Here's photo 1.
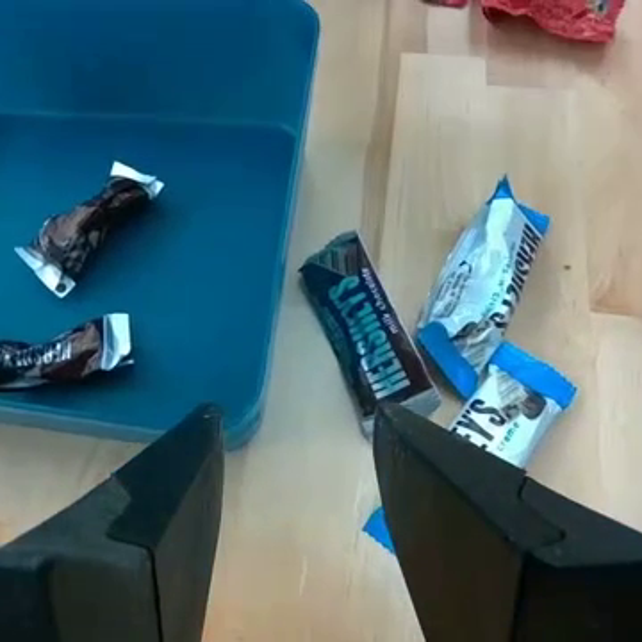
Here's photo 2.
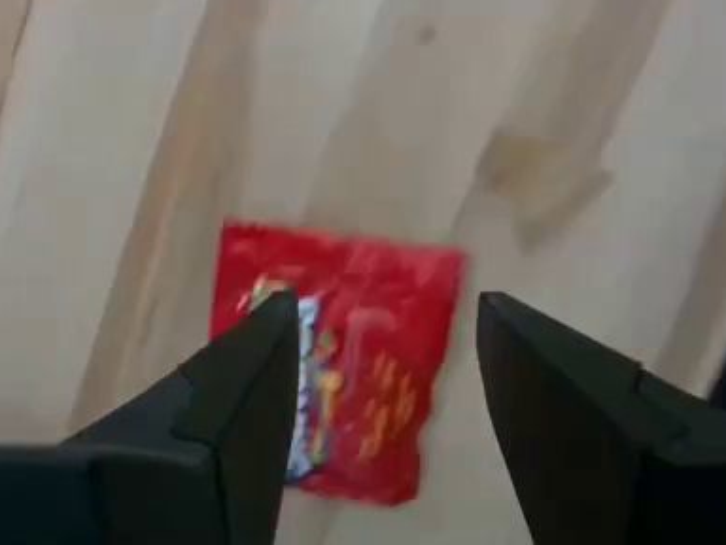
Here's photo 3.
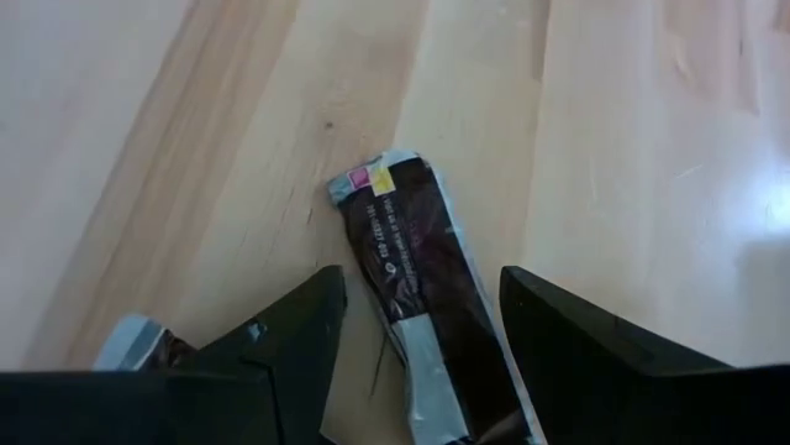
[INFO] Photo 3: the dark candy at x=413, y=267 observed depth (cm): 10
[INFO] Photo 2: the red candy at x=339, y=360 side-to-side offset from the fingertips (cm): left 1
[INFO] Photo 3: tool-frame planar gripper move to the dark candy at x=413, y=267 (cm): left 1, then up 1
